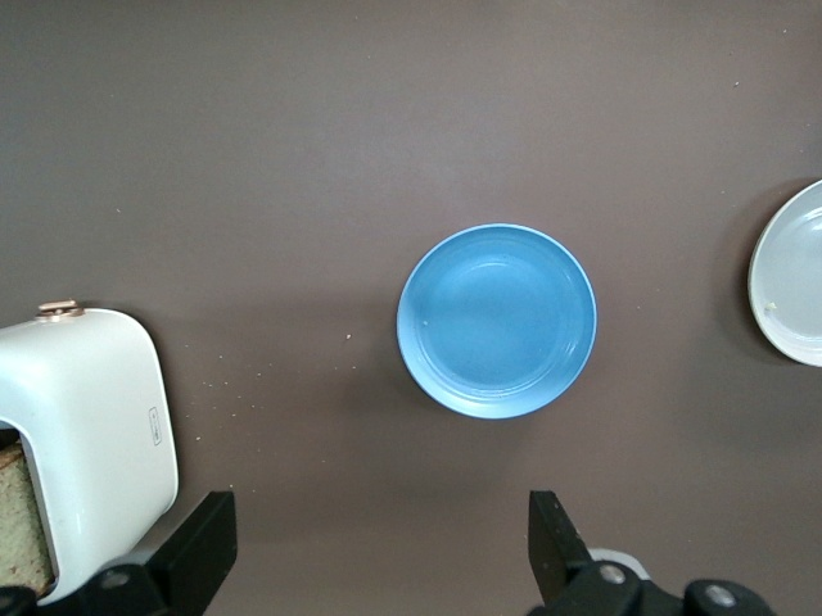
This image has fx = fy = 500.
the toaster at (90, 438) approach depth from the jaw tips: 22.3 cm.
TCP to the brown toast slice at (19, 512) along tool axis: 19.3 cm.
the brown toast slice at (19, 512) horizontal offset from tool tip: Left 28.3 cm.
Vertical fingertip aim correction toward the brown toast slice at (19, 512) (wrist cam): Down.
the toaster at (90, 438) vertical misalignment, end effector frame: Down 5.7 cm.
